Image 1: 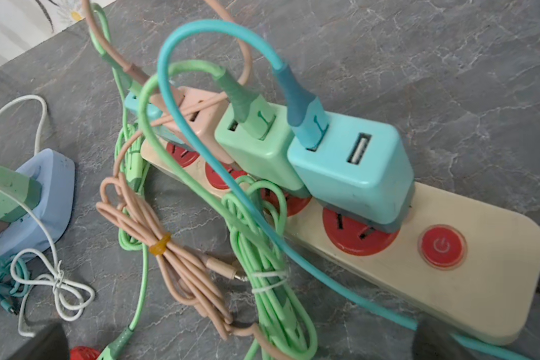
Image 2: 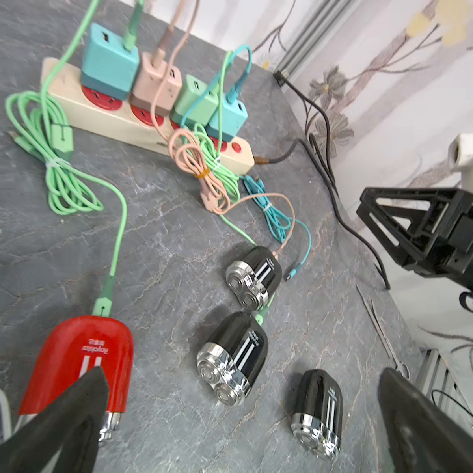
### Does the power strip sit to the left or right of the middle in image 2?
left

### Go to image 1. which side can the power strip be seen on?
right

